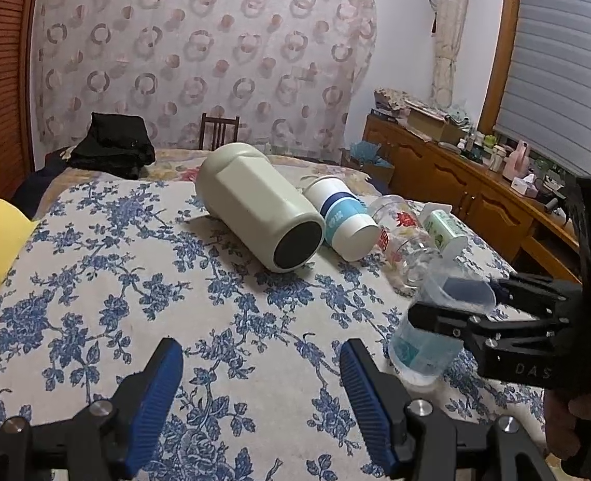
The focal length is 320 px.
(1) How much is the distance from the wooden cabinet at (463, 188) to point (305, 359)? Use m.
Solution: About 1.594 m
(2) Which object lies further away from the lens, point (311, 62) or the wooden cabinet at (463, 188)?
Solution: Point (311, 62)
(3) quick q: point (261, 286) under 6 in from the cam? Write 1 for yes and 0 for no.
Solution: 0
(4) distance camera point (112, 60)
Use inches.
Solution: About 59.3 in
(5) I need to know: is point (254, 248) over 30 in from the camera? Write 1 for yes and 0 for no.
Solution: 0
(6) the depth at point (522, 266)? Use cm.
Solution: About 118.4 cm
